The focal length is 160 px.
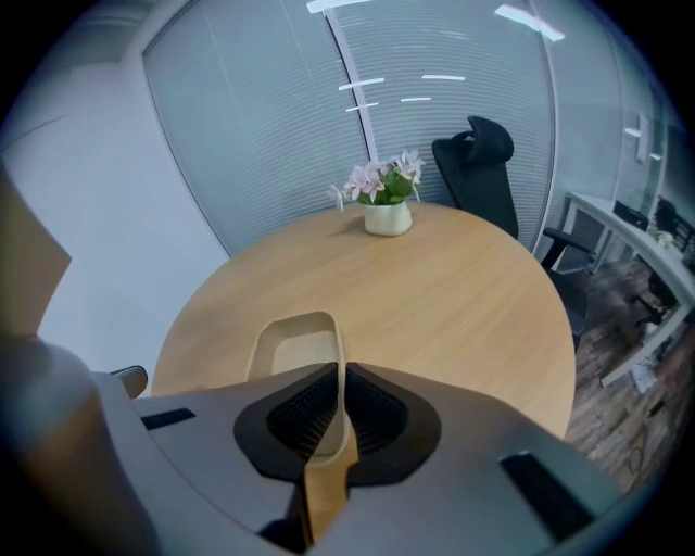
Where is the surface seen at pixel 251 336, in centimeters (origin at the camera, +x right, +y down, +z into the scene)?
(-16.9, 9.5, 25.0)

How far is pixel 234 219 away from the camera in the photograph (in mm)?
699

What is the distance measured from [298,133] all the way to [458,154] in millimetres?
556

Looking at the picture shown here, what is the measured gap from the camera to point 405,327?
0.689ft

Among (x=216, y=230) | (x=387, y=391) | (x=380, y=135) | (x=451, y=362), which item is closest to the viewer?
(x=387, y=391)

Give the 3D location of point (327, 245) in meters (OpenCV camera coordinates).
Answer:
(-0.058, -0.092, 0.421)

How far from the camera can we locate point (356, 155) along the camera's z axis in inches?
20.92

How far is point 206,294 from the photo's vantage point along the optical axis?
0.390m

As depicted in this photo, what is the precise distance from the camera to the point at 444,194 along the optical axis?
58.5cm

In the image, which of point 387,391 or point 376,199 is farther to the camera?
point 376,199

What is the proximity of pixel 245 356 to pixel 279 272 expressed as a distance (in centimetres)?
21.3

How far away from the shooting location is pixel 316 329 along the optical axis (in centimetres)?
21.5

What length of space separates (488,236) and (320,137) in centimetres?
62.9

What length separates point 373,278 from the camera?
29.4 centimetres

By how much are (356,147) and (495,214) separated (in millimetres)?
563

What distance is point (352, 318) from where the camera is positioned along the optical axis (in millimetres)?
240

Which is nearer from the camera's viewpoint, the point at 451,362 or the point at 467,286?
the point at 451,362

